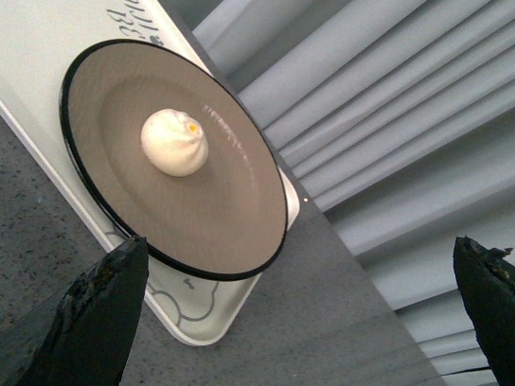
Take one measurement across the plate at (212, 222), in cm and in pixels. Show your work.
Physical span ≈ 21.3 cm
Edge pixels: (81, 54), (267, 266)
Apparent span = √((267 - 81)² + (266 - 54)²) = 282 px
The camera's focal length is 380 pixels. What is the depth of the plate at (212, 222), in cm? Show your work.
Depth = focal length · physical span / apparent span = 380 · 21.3 / 282 = 28.7 cm
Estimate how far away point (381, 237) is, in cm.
53.2
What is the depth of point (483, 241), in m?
0.49
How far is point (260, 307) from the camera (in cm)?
35.4
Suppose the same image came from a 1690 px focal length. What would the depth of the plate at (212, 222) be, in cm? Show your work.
Depth = focal length · physical span / apparent span = 1690 · 21.3 / 282 = 127.6 cm
